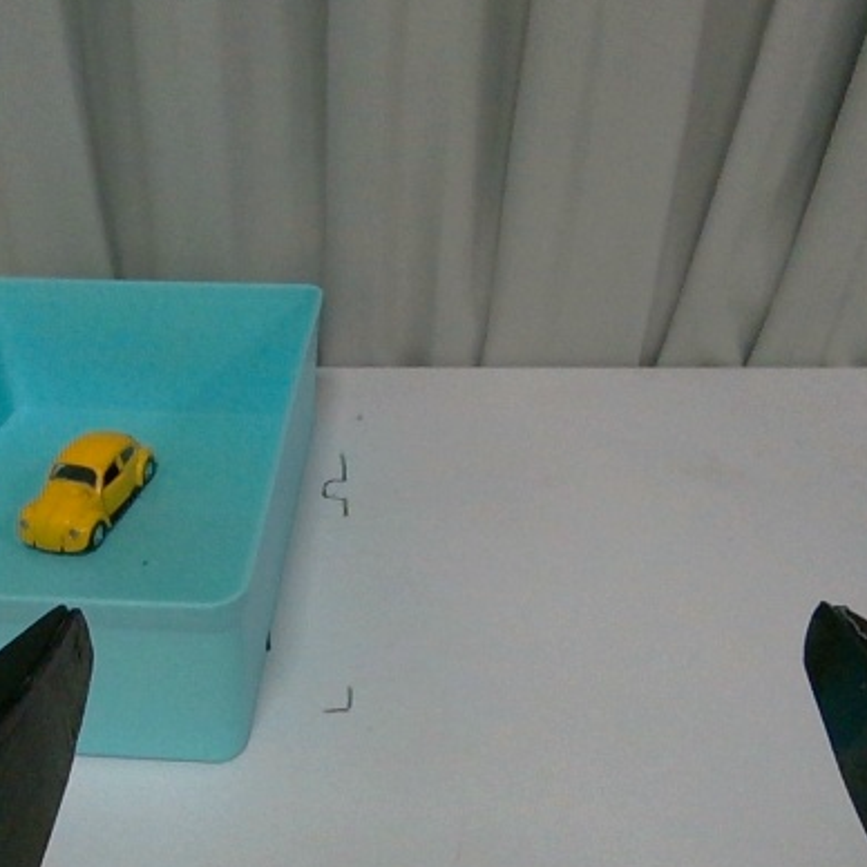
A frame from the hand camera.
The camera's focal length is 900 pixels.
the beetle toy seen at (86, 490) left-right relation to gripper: left
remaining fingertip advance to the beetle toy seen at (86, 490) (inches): 13.2
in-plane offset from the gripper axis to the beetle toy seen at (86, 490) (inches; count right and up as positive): [-6.2, -8.3]
